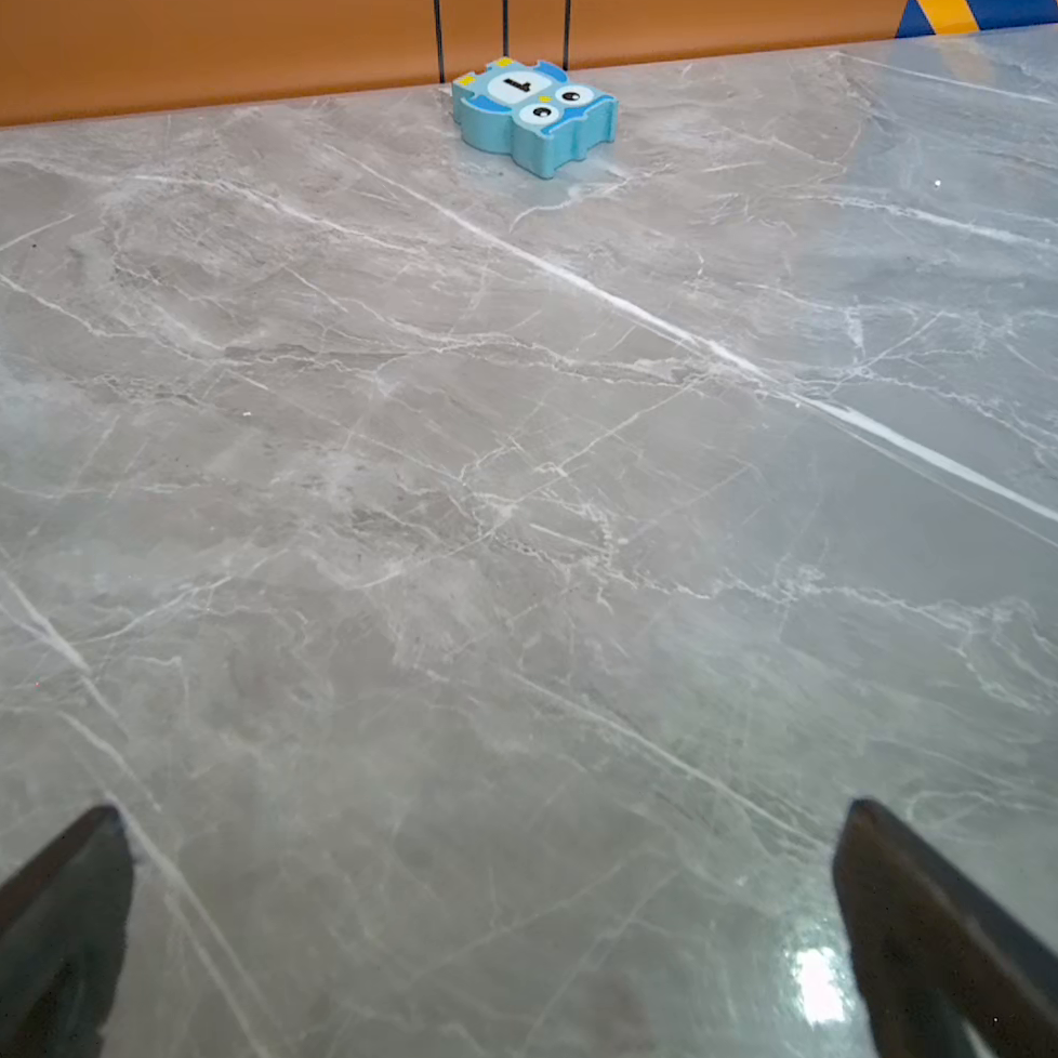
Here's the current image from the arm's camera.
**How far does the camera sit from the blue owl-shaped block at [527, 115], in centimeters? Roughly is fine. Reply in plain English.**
The range from the camera to the blue owl-shaped block at [527, 115] is 32 cm.

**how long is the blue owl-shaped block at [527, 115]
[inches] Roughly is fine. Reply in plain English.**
The longest visible dimension of the blue owl-shaped block at [527, 115] is 3 in.

